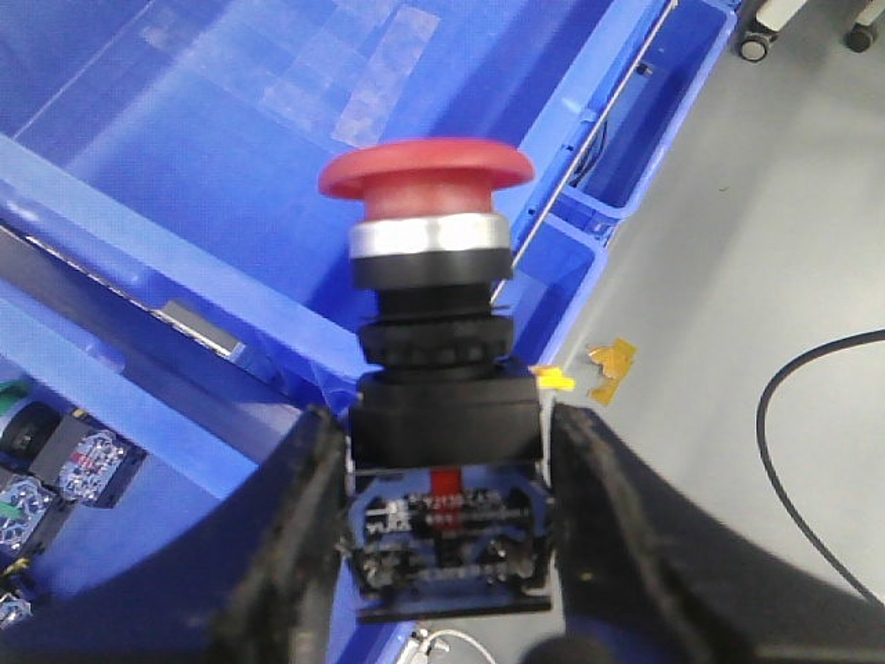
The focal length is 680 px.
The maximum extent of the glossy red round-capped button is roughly 3.8 cm.
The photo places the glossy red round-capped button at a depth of 11.4 cm.
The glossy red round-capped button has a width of 1.2 cm.
